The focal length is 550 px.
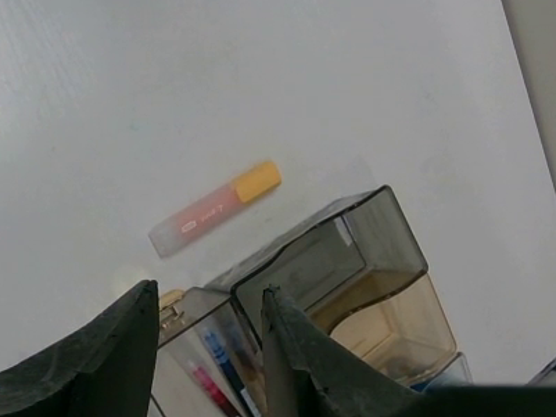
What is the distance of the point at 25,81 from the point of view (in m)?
0.356

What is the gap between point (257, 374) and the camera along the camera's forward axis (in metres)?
0.428

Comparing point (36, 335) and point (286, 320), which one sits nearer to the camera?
point (286, 320)

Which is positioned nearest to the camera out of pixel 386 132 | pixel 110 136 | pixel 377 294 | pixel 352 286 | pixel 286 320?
pixel 286 320

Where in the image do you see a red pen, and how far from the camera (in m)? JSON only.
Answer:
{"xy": [225, 405], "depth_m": 0.419}

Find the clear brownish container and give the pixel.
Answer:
[357,256]

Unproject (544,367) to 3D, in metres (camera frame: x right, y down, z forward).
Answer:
(0.301, 0.181, 0.635)

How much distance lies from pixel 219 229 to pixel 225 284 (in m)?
0.058

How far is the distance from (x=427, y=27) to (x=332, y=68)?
128 mm

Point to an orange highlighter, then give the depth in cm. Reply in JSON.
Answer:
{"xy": [218, 208], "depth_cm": 41.4}

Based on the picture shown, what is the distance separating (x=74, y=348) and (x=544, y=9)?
0.616 metres

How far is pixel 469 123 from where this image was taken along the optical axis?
22.77 inches

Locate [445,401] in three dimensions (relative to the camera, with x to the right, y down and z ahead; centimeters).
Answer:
(1.0, 1.2, 3.5)

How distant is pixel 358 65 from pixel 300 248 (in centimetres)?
17.7

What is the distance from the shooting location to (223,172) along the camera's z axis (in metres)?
0.431

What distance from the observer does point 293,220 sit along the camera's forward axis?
46.4cm

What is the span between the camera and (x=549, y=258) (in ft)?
2.106

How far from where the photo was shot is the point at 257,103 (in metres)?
0.449

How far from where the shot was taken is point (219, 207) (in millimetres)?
415

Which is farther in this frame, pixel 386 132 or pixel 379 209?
pixel 386 132
